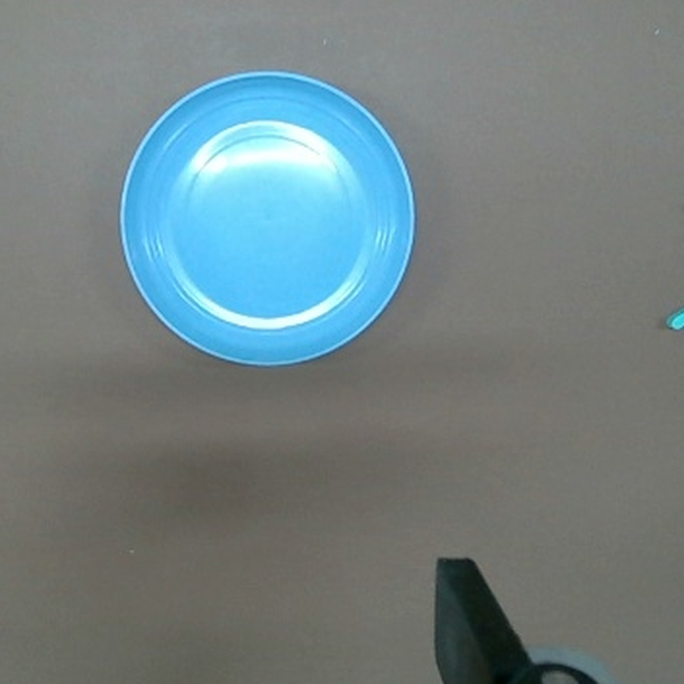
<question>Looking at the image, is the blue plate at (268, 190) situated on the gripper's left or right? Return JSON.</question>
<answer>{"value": "right"}</answer>
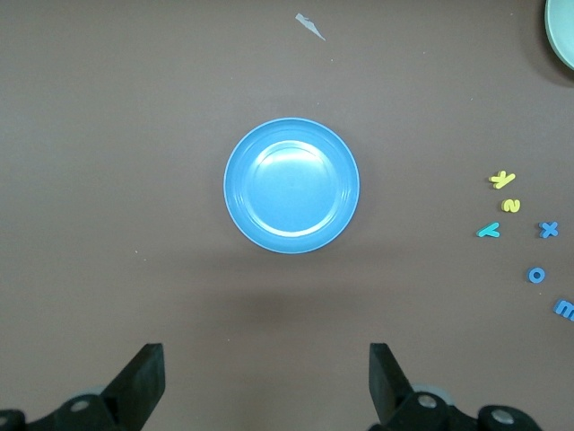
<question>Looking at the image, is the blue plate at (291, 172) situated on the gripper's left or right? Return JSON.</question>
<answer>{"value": "right"}</answer>
